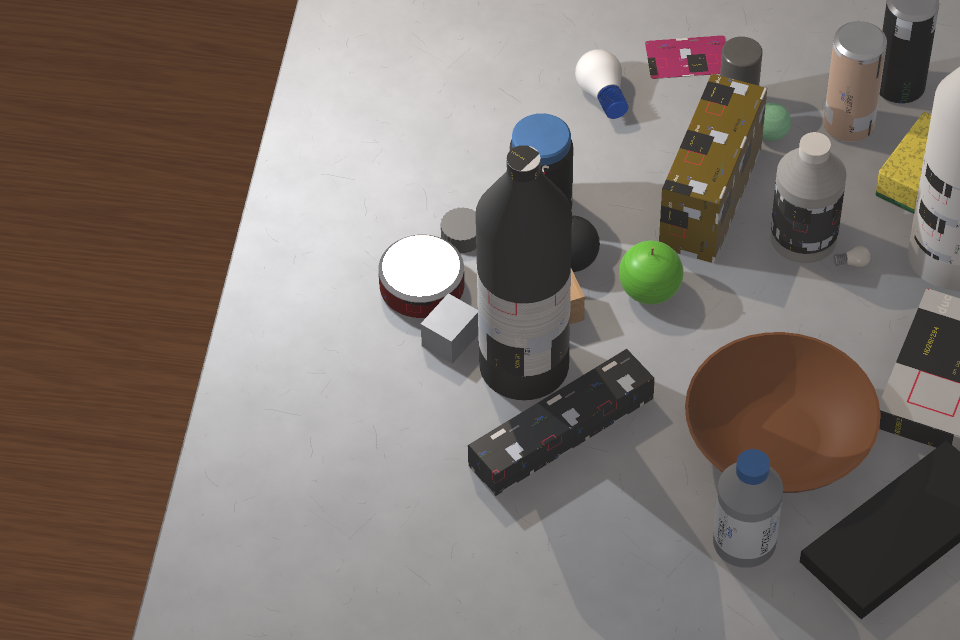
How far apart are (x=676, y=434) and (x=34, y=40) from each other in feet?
6.179

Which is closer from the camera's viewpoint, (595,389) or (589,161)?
(595,389)

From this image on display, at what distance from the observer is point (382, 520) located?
2632 millimetres

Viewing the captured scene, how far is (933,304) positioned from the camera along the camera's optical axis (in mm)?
2739

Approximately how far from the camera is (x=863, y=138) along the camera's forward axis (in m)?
2.898

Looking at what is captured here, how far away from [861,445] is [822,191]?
0.855 ft

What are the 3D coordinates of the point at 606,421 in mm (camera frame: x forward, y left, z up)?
(2682, -121, -97)

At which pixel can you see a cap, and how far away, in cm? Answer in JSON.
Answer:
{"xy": [460, 229], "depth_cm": 281.5}

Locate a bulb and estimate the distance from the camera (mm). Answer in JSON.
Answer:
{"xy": [602, 81], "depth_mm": 2907}

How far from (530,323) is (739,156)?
310mm

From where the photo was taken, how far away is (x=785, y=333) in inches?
106.19

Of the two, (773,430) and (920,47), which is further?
(920,47)

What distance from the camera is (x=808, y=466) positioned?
2.656 metres

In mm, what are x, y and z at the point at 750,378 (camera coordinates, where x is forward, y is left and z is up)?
(2705, -261, -57)

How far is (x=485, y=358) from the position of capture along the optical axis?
2.693 metres

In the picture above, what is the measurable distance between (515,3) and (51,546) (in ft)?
3.687

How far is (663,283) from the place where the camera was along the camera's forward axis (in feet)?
8.989

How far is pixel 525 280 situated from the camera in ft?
8.403
